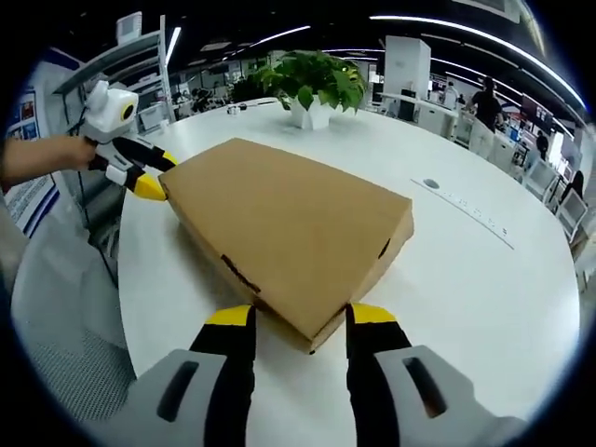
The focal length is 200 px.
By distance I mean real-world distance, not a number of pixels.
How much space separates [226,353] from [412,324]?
18.7 centimetres

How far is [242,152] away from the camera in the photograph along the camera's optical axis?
252 millimetres

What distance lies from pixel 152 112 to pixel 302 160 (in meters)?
2.255

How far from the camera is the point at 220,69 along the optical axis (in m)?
4.499

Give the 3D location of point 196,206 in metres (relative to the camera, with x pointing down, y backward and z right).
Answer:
(-0.013, -0.169, -0.098)

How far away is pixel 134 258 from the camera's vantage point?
232mm

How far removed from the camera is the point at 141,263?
22.6 centimetres

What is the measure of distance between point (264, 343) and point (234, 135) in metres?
0.674

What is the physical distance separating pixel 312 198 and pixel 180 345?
20.5 cm

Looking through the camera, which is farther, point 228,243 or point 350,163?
point 350,163

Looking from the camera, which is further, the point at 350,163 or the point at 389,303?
the point at 350,163

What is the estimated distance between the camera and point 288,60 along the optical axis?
1.426 feet

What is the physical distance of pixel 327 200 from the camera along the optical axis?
161 millimetres

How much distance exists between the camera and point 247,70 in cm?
485.9

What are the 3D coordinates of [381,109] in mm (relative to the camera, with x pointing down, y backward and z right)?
(-2394, -3488, 1775)

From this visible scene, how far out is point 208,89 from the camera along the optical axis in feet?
14.519
